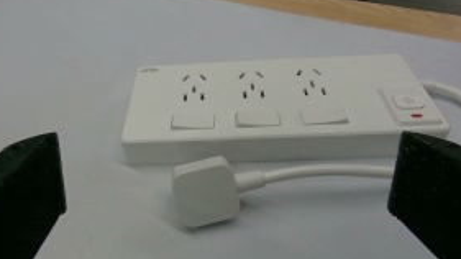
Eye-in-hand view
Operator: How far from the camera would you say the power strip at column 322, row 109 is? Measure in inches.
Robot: about 9.5 inches
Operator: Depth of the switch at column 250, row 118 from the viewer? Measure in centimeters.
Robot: about 24.0 centimeters
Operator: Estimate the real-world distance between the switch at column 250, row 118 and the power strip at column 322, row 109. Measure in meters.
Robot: about 0.050 meters
